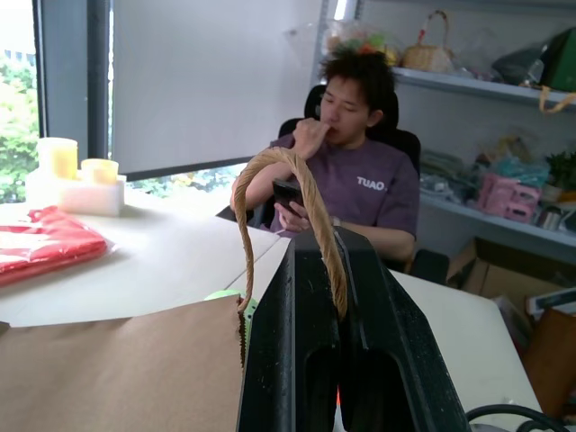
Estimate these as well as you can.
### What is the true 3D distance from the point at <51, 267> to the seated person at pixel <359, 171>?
Approximately 792 millimetres.

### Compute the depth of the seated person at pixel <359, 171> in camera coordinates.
That's 1019 millimetres.

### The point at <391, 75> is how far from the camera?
Approximately 1023 millimetres.

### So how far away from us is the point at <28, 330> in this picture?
Close to 326 millimetres.

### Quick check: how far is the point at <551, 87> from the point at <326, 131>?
800 millimetres

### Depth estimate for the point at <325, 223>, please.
The point at <325, 223> sits about 75 millimetres away.

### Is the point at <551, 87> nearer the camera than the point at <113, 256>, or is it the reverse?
The point at <113, 256> is nearer the lens.

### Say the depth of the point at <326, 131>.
It's about 1021 millimetres away.

